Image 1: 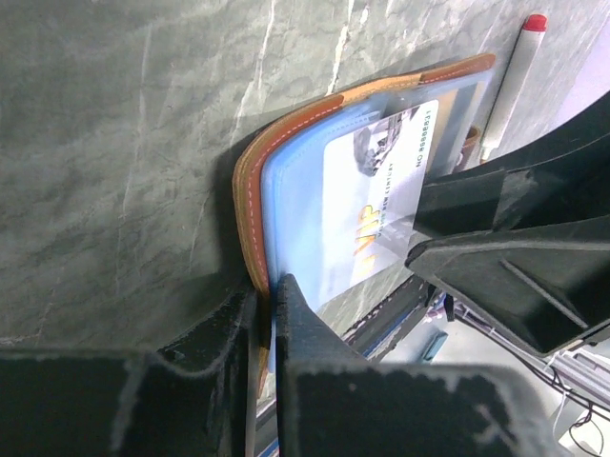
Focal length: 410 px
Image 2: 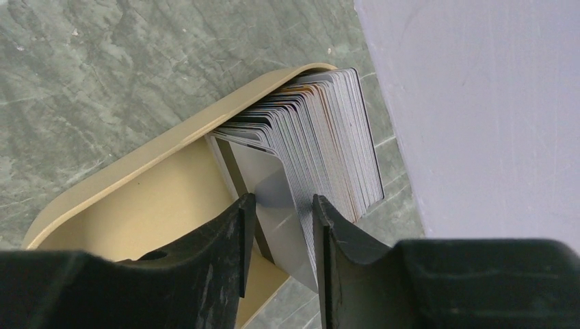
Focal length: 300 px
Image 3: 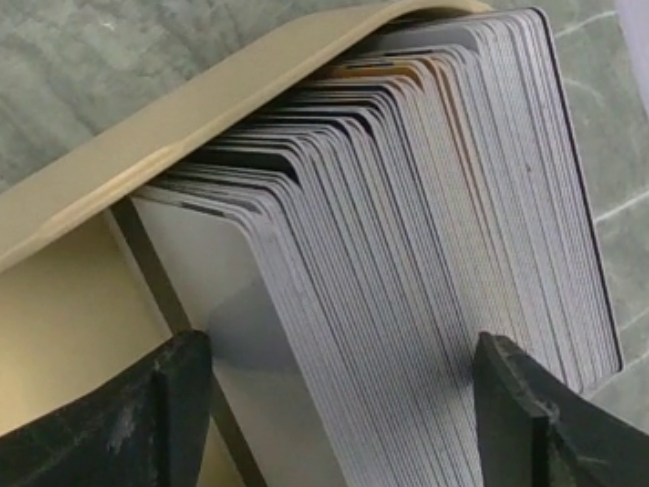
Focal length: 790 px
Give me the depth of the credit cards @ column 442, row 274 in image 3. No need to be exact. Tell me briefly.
Roughly 139 mm from the viewpoint.
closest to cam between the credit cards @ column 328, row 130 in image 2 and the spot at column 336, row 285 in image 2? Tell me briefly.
The spot at column 336, row 285 in image 2 is closest.
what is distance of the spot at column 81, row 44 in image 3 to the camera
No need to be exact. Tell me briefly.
Close to 157 mm.
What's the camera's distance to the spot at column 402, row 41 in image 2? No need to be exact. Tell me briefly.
It's about 229 mm away.
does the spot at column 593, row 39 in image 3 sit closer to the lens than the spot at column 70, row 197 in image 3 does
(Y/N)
N
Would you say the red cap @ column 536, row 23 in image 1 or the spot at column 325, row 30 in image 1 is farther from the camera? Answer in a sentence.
The red cap @ column 536, row 23 in image 1, it's more distant.
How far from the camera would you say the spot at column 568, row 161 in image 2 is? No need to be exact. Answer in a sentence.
The camera is 202 mm from the spot at column 568, row 161 in image 2.
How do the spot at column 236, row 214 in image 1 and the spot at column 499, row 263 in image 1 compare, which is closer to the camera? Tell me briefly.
Looks like the spot at column 236, row 214 in image 1.
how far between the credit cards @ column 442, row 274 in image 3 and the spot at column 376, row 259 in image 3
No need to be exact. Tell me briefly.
It comes to 15 mm.
